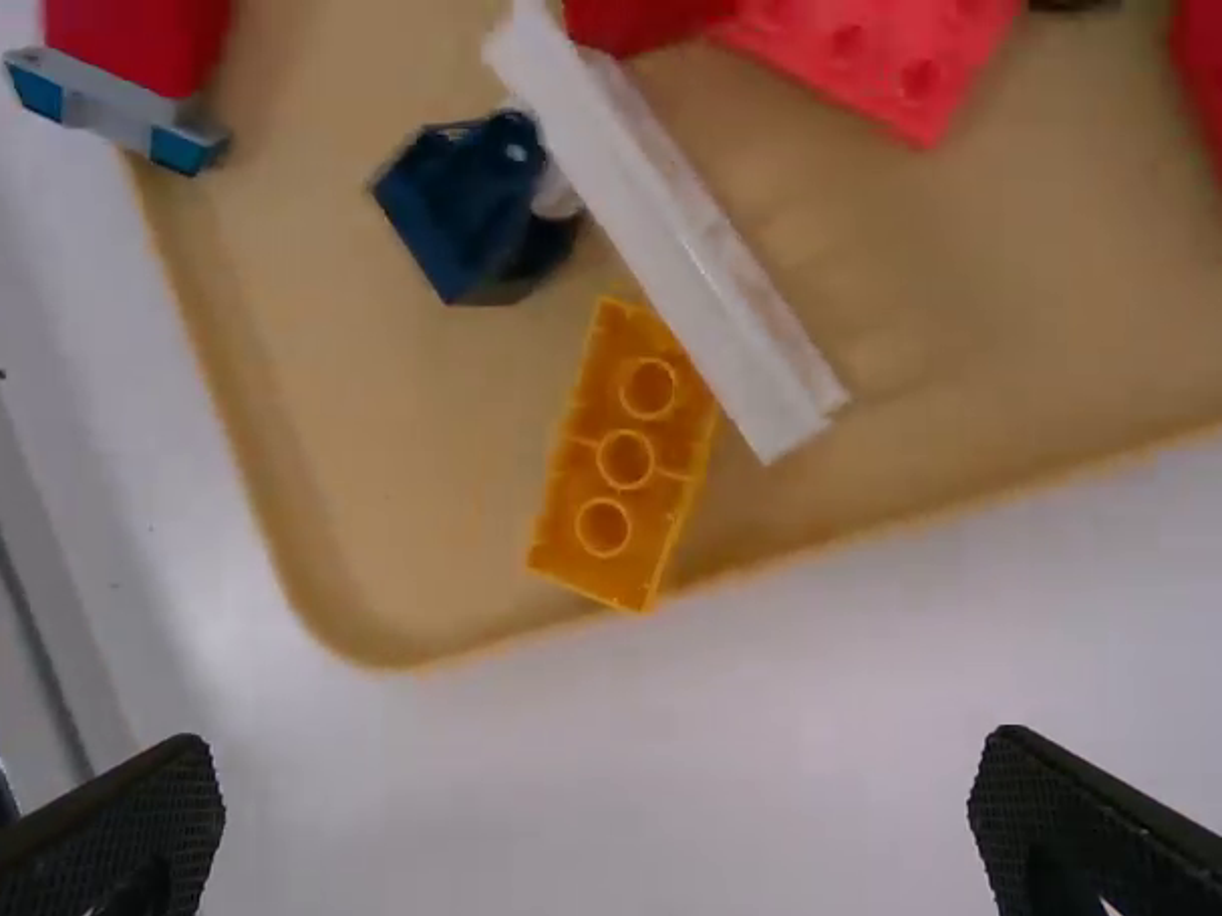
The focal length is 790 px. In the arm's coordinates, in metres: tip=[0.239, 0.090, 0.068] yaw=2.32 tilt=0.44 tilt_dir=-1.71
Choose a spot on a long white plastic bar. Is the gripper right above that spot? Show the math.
Long white plastic bar: pixel (677, 244)
Going straight down, the gripper lands at: (709, 591)
Error right in the picture ~ -0.002 m
Error up in the picture ~ 0.073 m
Picture right, in the arm's axes = (cos(yaw), sin(yaw)) = (cos(2.32), sin(2.32)) = (-0.681, 0.732)
Picture up, in the arm's axes = (-sin(yaw), cos(yaw)) = (-0.732, -0.681)
Move = error right * picture right + error up * picture up = -0.002 * (-0.681, 0.732) + 0.073 * (-0.732, -0.681) = (-0.052, -0.051) m
New position = tip + move = (0.239, 0.090) + (-0.052, -0.051) = (0.187, 0.039) m
Length of the move = sqrt((-0.052)**2 + (-0.051)**2) = 0.073 m
Lined up (within 0.02 m)? 0.073 >= 0.02, so no
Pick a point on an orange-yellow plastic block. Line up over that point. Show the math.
Orange-yellow plastic block: pixel (627, 451)
Going straight down, the gripper lands at: (709, 591)
Error right in the picture ~ -0.017 m
Error up in the picture ~ 0.033 m
Picture right, in the arm's axes = (cos(yaw), sin(yaw)) = (cos(2.32), sin(2.32)) = (-0.681, 0.732)
Picture up, in the arm's axes = (-sin(yaw), cos(yaw)) = (-0.732, -0.681)
Move = error right * picture right + error up * picture up = -0.017 * (-0.681, 0.732) + 0.033 * (-0.732, -0.681) = (-0.013, -0.035) m
New position = tip + move = (0.239, 0.090) + (-0.013, -0.035) = (0.226, 0.055) m
Length of the move = sqrt((-0.013)**2 + (-0.035)**2) = 0.037 m
Lined up before moving (within 0.02 m)? 0.037 >= 0.02, so no
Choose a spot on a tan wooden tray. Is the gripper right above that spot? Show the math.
Tan wooden tray: pixel (315, 584)
Going straight down, the gripper lands at: (709, 591)
Error right in the picture ~ -0.111 m
Error up in the picture ~ -0.008 m
Picture right, in the arm's axes = (cos(yaw), sin(yaw)) = (cos(2.32), sin(2.32)) = (-0.681, 0.732)
Picture up, in the arm's axes = (-sin(yaw), cos(yaw)) = (-0.732, -0.681)
Move = error right * picture right + error up * picture up = -0.111 * (-0.681, 0.732) + (-0.008) * (-0.732, -0.681) = (0.081, -0.076) m
New position = tip + move = (0.239, 0.090) + (0.081, -0.076) = (0.320, 0.014) m
Length of the move = sqrt(0.081**2 + (-0.076)**2) = 0.111 m
Lined up (within 0.02 m)? 0.111 >= 0.02, so no
